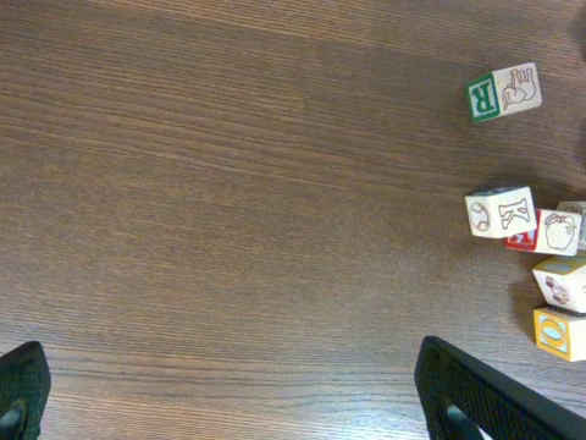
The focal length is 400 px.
Sideways adjustment for the large pale block seen at <571, 334>? Reply in plain English.
Answer: I'd say 9.4 inches right.
What's the remaining forward stroke to the large pale block seen at <571, 334>? Reply in plain English.
Answer: It's 5.6 inches.
